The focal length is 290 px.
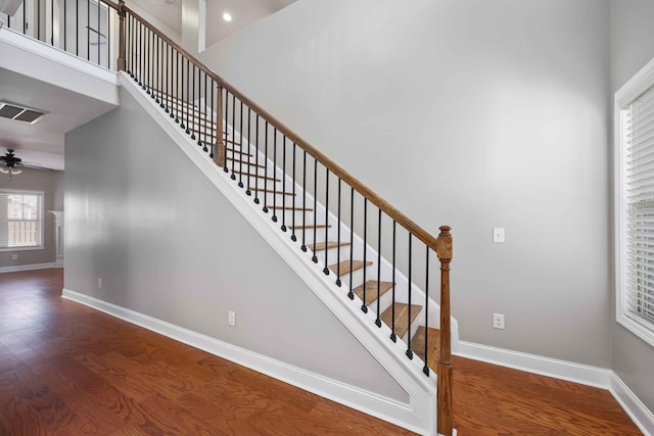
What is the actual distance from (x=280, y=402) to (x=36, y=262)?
8.15 metres

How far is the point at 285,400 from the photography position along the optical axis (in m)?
1.88

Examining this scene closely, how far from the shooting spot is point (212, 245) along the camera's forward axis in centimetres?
251

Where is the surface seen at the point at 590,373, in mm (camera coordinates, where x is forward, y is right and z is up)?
(2082, 1881, -1111)

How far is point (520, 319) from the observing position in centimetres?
228

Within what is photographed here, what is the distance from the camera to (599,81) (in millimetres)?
2045

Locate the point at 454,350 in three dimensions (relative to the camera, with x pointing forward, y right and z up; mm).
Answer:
(2490, 1088, -1136)

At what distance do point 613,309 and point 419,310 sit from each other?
1280 mm

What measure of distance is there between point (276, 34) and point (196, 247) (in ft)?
9.15

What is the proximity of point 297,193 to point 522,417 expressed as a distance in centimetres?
267

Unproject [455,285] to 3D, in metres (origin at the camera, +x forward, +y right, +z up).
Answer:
(2.50, 1.10, -0.58)

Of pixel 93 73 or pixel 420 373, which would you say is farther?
pixel 93 73

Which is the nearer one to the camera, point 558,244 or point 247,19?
point 558,244

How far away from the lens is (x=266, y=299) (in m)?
2.21

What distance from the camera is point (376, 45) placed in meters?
2.87

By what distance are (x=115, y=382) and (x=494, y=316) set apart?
289 cm

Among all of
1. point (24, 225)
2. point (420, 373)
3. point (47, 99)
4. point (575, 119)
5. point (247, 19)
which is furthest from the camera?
point (24, 225)

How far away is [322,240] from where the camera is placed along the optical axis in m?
2.83

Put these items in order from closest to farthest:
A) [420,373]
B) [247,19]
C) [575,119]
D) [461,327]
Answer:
[420,373] < [575,119] < [461,327] < [247,19]

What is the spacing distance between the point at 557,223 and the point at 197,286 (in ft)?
9.77

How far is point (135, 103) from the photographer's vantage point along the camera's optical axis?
320 centimetres

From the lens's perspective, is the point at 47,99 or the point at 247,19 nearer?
the point at 47,99

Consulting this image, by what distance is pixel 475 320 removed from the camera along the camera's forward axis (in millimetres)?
2430
